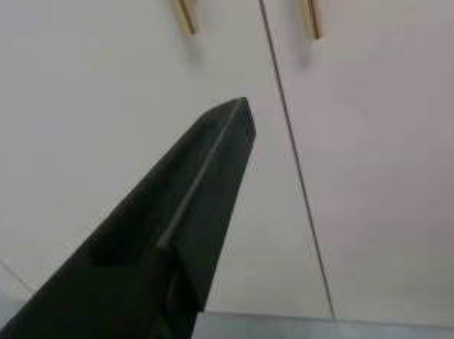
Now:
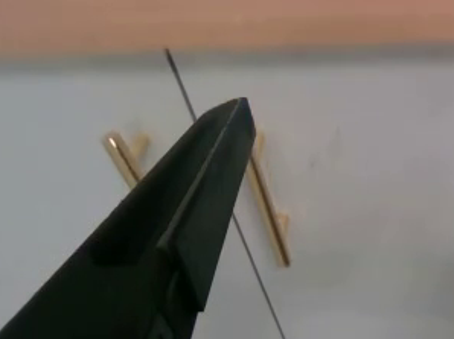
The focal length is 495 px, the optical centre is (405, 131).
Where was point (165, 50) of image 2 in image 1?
out of view
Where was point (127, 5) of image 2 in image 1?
out of view
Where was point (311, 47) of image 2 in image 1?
out of view
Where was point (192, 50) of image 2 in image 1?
out of view
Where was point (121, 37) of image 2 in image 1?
out of view
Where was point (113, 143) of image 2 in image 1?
out of view
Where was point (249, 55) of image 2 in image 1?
out of view
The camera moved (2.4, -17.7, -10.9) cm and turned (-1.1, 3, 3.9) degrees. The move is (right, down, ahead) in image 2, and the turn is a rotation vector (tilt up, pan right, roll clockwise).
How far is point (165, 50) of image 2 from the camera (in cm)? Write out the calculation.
Same point in image 1: out of view, so can't triangulate
Depth ≈ 26.6 cm
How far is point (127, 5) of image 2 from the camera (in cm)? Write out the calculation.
Same point in image 1: out of view, so can't triangulate
Depth ≈ 27.3 cm
